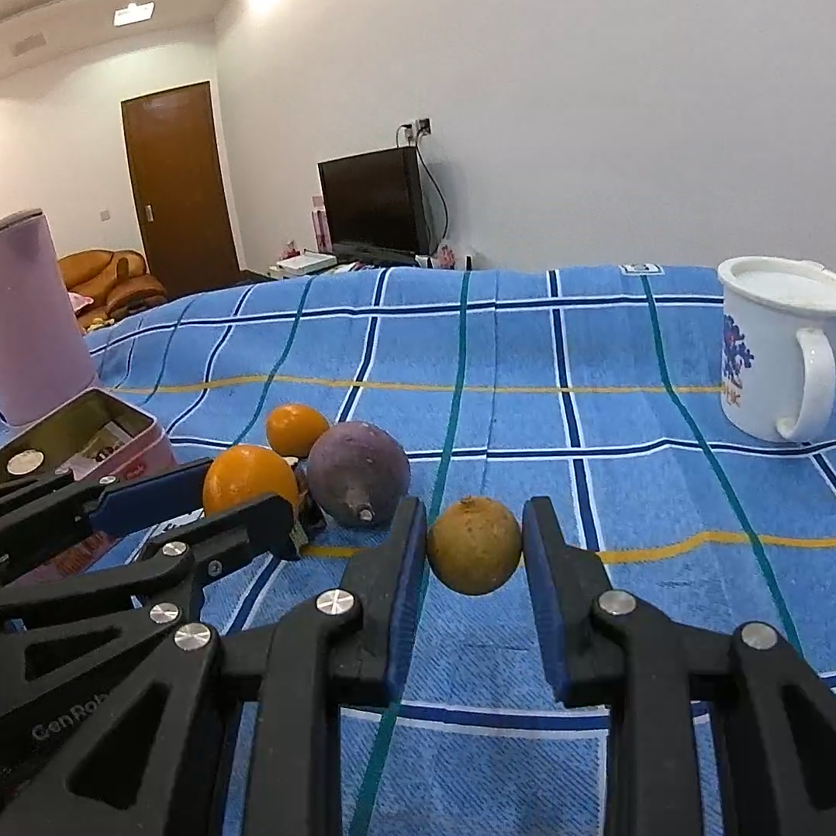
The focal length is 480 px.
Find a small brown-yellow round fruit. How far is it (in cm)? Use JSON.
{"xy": [475, 538], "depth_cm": 11.3}
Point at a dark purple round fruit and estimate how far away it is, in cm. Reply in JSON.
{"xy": [358, 468], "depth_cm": 21.3}
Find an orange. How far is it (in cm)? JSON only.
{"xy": [294, 426], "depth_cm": 28.5}
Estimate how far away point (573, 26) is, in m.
1.093
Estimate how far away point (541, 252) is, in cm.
156.3
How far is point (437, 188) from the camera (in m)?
1.804
